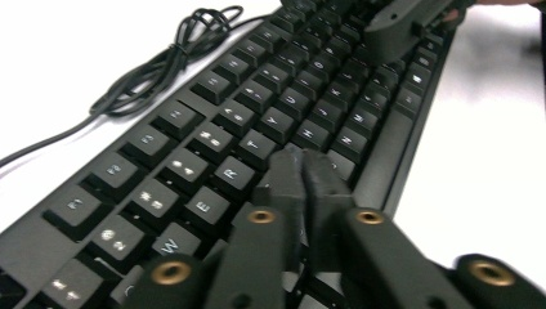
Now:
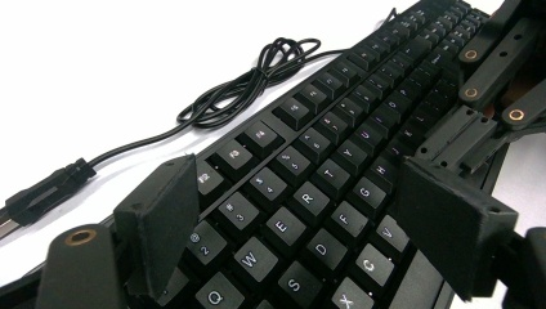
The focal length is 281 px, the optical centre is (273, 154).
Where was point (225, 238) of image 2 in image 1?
[143, 229]
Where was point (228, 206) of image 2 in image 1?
[144, 196]
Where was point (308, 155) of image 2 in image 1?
[230, 128]
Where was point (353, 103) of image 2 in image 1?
[277, 68]
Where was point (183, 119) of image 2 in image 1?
[95, 110]
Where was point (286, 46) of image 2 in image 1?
[207, 17]
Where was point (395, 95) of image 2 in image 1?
[322, 55]
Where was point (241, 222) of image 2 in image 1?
[159, 209]
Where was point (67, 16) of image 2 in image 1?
out of view
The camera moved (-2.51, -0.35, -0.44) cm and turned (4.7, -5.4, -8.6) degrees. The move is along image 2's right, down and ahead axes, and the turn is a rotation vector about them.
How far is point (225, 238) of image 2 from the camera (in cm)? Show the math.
Match in image 1: (143, 229)
Lens distortion: small
Without the rotation = (143, 229) rotated by (-4.7, 5.4, 8.6) degrees = (160, 232)
Shift in x = 160 - 225 = -65 px
Pixels from centre = 160 - 273 = -113 px
Depth = (focal length * move right - pixels from centre * move ahead) / shift = (281 * (-2.51) - (-113) * (-0.44)) / (-65) = (-705.31 - 49.72) / (-65) = -755.03 / (-65) = 11.6 cm
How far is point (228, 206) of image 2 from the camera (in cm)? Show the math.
Match in image 1: (144, 196)
Lens distortion: small
Without the rotation = (144, 196) rotated by (-4.7, 5.4, 8.6) degrees = (167, 200)
Shift in x = 167 - 228 = -61 px
Pixels from centre = 167 - 273 = -106 px
Depth = (focal length * move right - pixels from centre * move ahead) / shift = (281 * (-2.51) - (-106) * (-0.44)) / (-61) = (-705.31 - 46.64) / (-61) = -751.95 / (-61) = 12.3 cm
